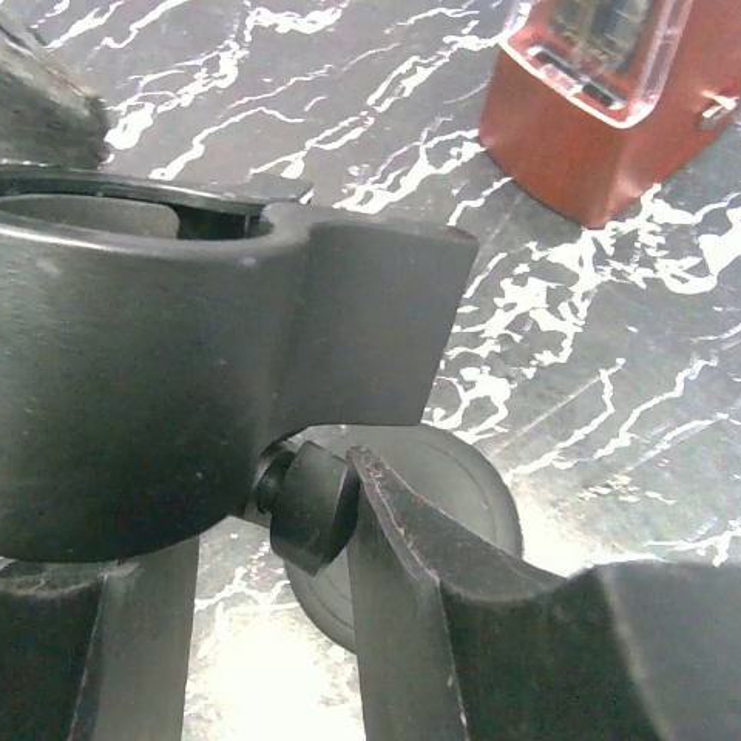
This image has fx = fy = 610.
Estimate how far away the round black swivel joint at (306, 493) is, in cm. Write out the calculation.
Actual span ~ 2.4 cm
Edge pixels: (300, 569), (311, 441)
Span in the image = sqrt((311 - 300)**2 + (569 - 441)**2) = 128 px
Depth = focal length * actual span / span in the image = 610 * 2.4 / 128 = 11.4 cm
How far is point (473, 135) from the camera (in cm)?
35.2
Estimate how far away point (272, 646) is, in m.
0.290
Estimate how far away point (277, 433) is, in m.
0.112
